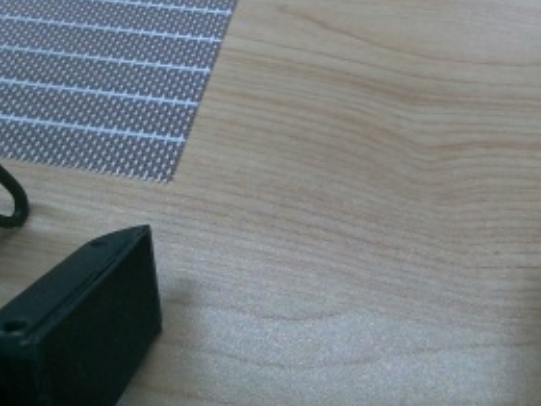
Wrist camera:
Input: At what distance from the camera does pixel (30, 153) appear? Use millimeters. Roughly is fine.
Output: 128
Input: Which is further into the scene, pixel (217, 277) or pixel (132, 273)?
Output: pixel (217, 277)
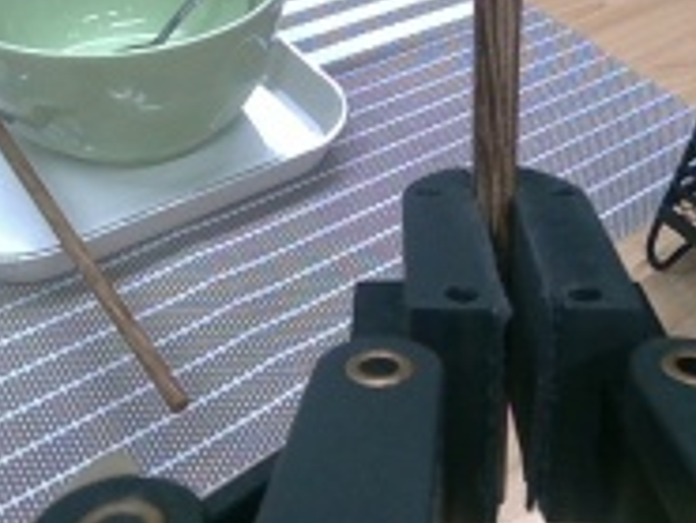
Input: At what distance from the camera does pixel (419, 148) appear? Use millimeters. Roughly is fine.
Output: 327
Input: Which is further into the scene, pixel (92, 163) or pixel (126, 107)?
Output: pixel (92, 163)
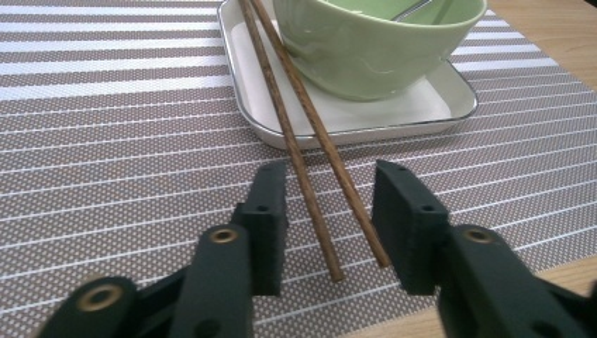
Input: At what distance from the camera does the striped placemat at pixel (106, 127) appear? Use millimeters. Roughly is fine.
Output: 162
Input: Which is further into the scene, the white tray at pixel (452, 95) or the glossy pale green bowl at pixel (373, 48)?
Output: white tray
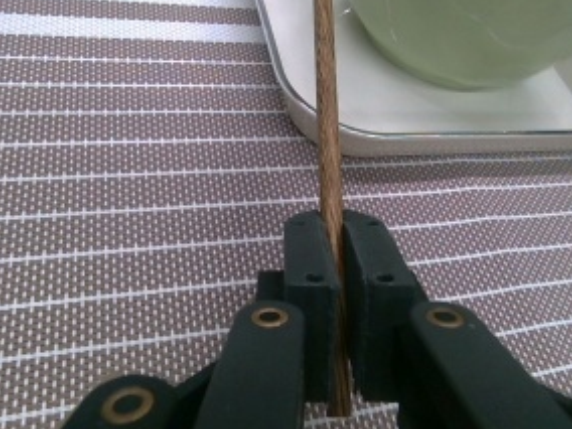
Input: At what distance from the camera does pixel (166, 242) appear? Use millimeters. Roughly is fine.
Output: 122
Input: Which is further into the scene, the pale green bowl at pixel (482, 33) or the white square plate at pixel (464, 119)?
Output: white square plate
